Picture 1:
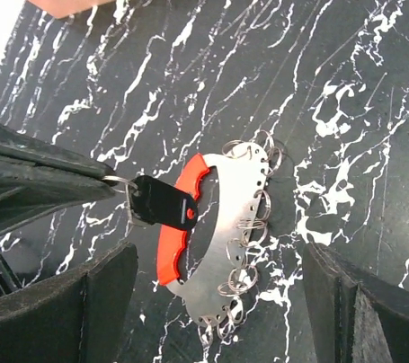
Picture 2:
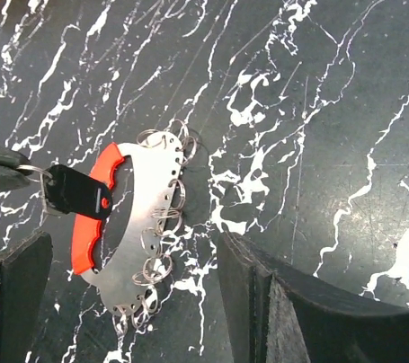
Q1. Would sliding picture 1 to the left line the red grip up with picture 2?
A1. yes

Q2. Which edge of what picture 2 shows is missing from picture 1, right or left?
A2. right

